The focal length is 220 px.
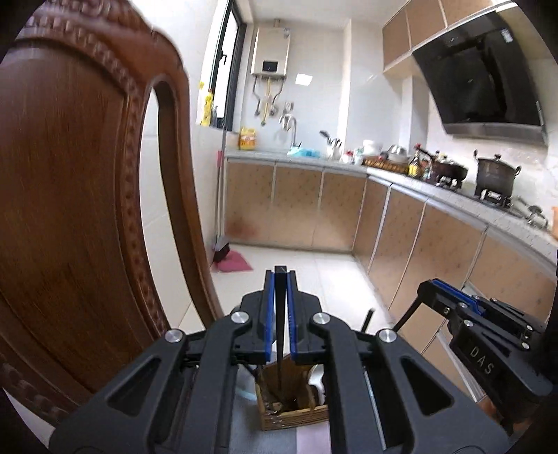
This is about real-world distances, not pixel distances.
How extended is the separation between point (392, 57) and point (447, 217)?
1.492 meters

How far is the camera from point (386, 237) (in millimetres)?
1232

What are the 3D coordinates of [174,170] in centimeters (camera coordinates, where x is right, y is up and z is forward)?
(-12.0, 5.9, 22.1)

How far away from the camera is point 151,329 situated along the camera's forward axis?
0.153 metres

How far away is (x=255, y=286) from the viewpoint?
4.298 feet

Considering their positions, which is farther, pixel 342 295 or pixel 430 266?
pixel 342 295

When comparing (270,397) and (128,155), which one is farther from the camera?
(270,397)

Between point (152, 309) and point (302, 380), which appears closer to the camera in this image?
point (152, 309)

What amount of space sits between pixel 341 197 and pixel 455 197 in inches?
41.47

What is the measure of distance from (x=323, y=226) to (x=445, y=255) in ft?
3.660

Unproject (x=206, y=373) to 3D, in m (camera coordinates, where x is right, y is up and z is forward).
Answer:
(-0.021, -0.043, 0.048)

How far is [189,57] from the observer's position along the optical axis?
0.652 metres

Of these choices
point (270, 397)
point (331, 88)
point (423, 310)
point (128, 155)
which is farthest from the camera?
point (331, 88)

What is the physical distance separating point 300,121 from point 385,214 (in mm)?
1218

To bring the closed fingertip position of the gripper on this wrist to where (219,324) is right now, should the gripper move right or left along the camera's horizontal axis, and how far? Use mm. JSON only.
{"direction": "left", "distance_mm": 22}

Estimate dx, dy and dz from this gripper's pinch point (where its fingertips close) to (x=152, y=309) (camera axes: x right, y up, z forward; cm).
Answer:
(-11.6, -4.5, 3.0)

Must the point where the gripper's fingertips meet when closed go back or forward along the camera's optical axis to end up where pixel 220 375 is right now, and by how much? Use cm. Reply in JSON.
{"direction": "back", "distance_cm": 8.3}

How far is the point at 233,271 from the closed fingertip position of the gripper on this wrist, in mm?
1378

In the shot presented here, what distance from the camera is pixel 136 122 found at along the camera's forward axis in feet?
0.484

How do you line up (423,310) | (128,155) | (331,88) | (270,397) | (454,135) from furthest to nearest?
(331,88), (454,135), (423,310), (270,397), (128,155)

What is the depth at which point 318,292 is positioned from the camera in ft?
4.306

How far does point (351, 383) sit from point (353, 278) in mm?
1579

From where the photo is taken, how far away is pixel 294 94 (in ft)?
5.946

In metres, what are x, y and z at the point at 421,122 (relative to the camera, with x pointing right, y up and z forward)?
(1.228, 0.857, 1.404)

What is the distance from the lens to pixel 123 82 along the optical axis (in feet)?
0.391

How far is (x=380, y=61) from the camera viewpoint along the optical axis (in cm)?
139.7

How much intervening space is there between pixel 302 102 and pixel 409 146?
106.9cm
